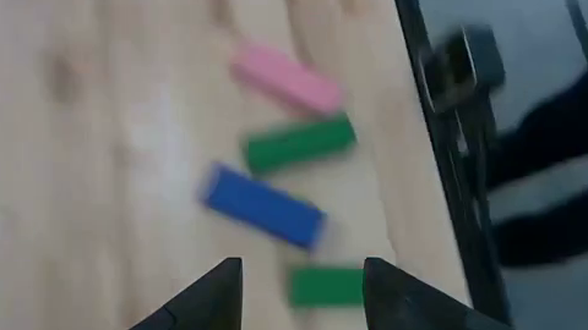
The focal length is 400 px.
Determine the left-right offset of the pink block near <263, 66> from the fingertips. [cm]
Roughly 1.5 cm left.
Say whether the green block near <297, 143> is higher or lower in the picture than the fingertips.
In the picture, the green block near <297, 143> appears higher than the fingertips.
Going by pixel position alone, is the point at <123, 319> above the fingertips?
No.
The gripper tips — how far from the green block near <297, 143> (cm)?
My estimate: 16.2 cm.
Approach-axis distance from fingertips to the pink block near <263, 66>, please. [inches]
Around 7.4 in forward.
